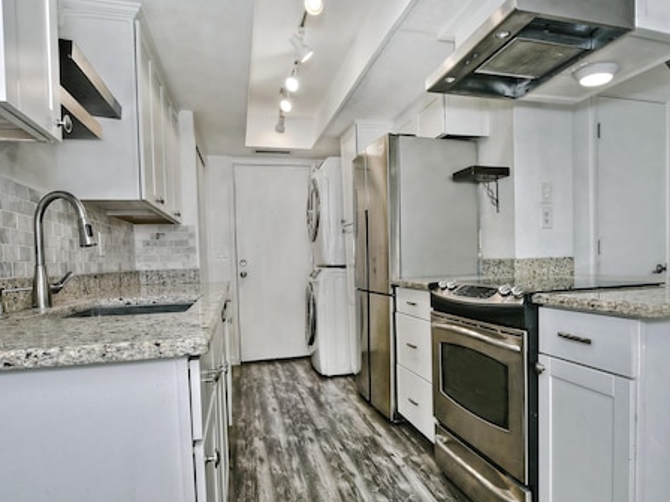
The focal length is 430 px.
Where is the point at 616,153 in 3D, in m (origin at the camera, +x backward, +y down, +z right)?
(-2.46, -0.58, 1.68)

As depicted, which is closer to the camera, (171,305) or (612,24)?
(612,24)

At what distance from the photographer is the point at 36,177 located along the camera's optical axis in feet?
6.15

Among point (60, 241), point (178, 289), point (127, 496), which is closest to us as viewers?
point (127, 496)

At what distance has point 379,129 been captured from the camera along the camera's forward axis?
3724mm

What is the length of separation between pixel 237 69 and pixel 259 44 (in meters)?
0.56

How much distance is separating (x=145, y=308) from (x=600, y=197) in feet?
8.34

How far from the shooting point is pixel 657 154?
2526mm

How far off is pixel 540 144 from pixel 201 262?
2.77 meters

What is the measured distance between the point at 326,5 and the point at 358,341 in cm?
223

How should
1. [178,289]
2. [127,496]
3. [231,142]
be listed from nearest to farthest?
1. [127,496]
2. [178,289]
3. [231,142]

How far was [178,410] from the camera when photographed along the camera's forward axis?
2.84 feet

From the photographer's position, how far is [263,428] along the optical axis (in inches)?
108

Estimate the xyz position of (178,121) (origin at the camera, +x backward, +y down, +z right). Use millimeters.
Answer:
(-3395, -948, -1136)

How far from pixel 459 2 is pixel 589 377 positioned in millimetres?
1648

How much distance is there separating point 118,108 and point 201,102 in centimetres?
124

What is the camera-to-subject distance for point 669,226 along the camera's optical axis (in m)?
2.51

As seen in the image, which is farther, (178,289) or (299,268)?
(299,268)

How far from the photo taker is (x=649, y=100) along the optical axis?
2555mm

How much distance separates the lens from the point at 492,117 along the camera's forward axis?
2.65 metres

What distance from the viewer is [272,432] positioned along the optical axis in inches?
105

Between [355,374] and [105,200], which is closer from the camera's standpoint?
[105,200]

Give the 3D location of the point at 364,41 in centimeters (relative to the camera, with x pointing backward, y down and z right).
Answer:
(-267, -125, 19)
